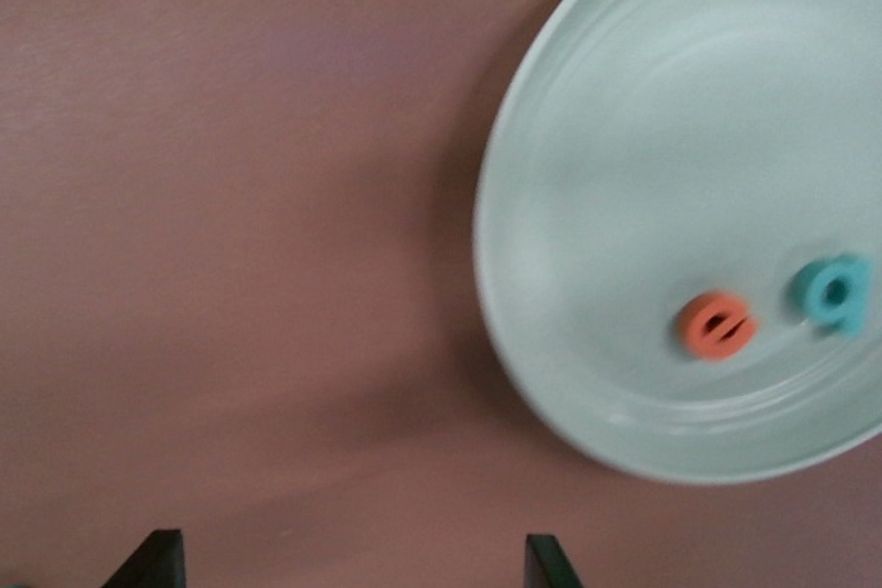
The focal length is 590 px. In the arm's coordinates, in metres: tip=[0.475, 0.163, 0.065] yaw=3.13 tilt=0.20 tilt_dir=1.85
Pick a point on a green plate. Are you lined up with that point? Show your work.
Green plate: at (687, 139)
Going straight down, the gripper lands at: (357, 429)
Error right in the picture ≈ 0.117 m
Error up in the picture ≈ 0.107 m
Picture right, in the arm's axes = (cos(yaw), sin(yaw)) = (cos(3.13), sin(3.13)) = (-1.000, 0.012)
Picture up, in the arm's axes = (-sin(yaw), cos(yaw)) = (-0.012, -1.000)
Move = error right × picture right + error up × picture up = 0.117 × (-1.000, 0.012) + 0.107 × (-0.012, -1.000) = (-0.118, -0.106) m
New position = tip + move = (0.475, 0.163) + (-0.118, -0.106) = (0.357, 0.057) m
Length of the move = √((-0.118)² + (-0.106)²) = 0.159 m
Lined up (within 0.02 m)? 0.159 ≥ 0.02, so no
